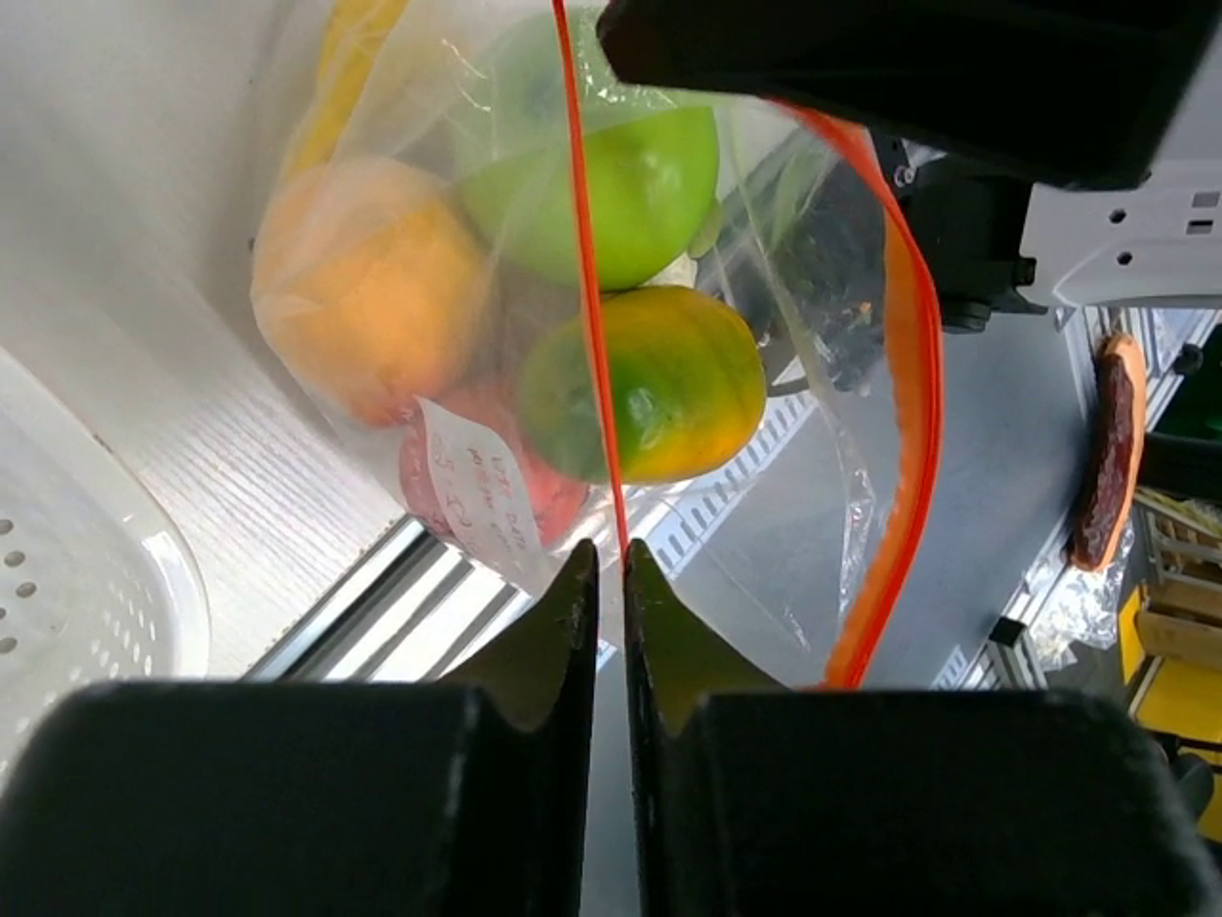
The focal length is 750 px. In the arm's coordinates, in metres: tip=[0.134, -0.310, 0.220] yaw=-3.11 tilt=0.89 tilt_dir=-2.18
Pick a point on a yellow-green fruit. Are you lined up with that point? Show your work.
Yellow-green fruit: at (690, 390)
Where the gripper would land if lowered vertically: (317, 427)
Gap right in the picture ≈ 0.063 m
Gap up in the picture ≈ 0.024 m
Picture right, in the arm's axes = (cos(yaw), sin(yaw)) = (cos(-3.11), sin(-3.11)) = (-1.000, -0.032)
Picture up, in the arm's axes = (-sin(yaw), cos(yaw)) = (0.032, -1.000)
Move = gap right × picture right + gap up × picture up = 0.063 × (-1.000, -0.032) + 0.024 × (0.032, -1.000) = (-0.062, -0.026) m
New position = tip + move = (0.134, -0.310) + (-0.062, -0.026) = (0.072, -0.336) m
Distance to move = √((-0.062)² + (-0.026)²) = 0.067 m
Lined up (within 0.02 m)? 0.067 ≥ 0.02, so no
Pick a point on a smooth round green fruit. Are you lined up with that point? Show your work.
Smooth round green fruit: at (642, 201)
Where the gripper would land if lowered vertically: (317, 427)
Gap right in the picture ≈ 0.058 m
Gap up in the picture ≈ 0.078 m
Picture right, in the arm's axes = (cos(yaw), sin(yaw)) = (cos(-3.11), sin(-3.11)) = (-1.000, -0.032)
Picture up, in the arm's axes = (-sin(yaw), cos(yaw)) = (0.032, -1.000)
Move = gap right × picture right + gap up × picture up = 0.058 × (-1.000, -0.032) + 0.078 × (0.032, -1.000) = (-0.056, -0.080) m
New position = tip + move = (0.134, -0.310) + (-0.056, -0.080) = (0.078, -0.390) m
Distance to move = √((-0.056)² + (-0.080)²) = 0.098 m
Lined up (within 0.02 m)? 0.098 ≥ 0.02, so no
